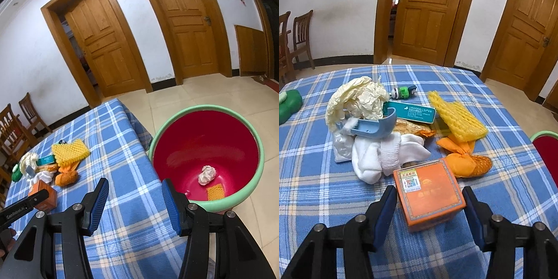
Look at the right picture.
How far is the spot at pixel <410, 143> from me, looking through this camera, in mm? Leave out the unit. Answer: 149
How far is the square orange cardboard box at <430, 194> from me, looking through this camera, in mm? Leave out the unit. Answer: 99
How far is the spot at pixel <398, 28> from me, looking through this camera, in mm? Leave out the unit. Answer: 1646
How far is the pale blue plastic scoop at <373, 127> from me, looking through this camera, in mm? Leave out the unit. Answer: 139
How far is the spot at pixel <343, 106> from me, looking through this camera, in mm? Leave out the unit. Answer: 138
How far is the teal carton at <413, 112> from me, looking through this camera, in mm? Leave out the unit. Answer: 177
